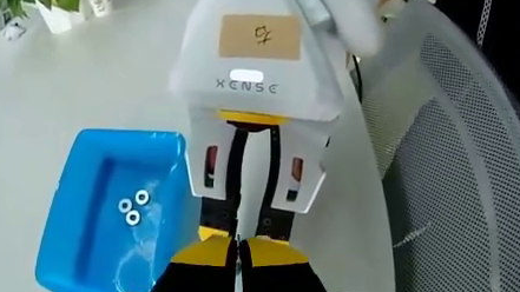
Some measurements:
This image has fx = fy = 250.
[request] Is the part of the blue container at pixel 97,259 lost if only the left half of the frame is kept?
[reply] No.
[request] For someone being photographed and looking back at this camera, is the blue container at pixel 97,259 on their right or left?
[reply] Right.
